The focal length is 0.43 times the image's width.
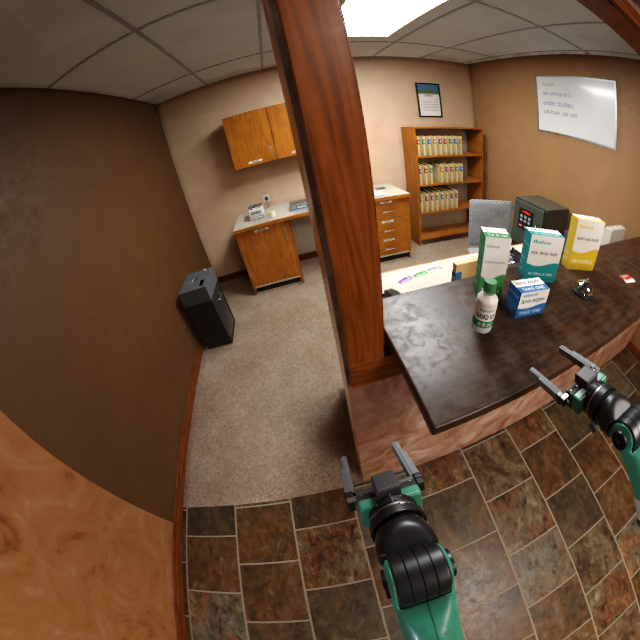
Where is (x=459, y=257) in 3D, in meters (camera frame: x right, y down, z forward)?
(0.807, -0.362, 1.435)

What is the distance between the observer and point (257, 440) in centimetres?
166.0

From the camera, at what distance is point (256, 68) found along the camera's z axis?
1957 mm

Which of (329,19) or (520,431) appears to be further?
(520,431)

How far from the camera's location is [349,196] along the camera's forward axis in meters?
0.430

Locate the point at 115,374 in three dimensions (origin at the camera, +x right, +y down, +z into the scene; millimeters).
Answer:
(-1093, 291, 1180)

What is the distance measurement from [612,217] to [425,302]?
2.437m

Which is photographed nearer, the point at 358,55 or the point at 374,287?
the point at 374,287

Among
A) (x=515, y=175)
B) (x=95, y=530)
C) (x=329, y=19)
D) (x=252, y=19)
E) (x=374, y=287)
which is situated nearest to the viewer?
(x=329, y=19)

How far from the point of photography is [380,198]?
256.6 centimetres

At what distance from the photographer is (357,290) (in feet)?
1.799

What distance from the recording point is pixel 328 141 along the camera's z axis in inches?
14.51

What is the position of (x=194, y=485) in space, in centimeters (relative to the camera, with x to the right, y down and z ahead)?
(-80.7, 106.4, 143.3)

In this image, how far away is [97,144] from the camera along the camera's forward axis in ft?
3.710

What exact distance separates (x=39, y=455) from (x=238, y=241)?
2.451 metres

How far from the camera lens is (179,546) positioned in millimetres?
1078

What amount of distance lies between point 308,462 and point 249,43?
294.1cm

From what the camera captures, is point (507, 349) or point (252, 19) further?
point (252, 19)

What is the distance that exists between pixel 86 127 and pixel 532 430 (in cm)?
339.9

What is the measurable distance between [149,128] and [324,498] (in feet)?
10.986

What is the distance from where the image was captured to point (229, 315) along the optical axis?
2.589m

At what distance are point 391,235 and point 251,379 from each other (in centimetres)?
206.9

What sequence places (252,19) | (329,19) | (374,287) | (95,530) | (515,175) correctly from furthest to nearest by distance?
(515,175) > (252,19) > (95,530) > (374,287) > (329,19)
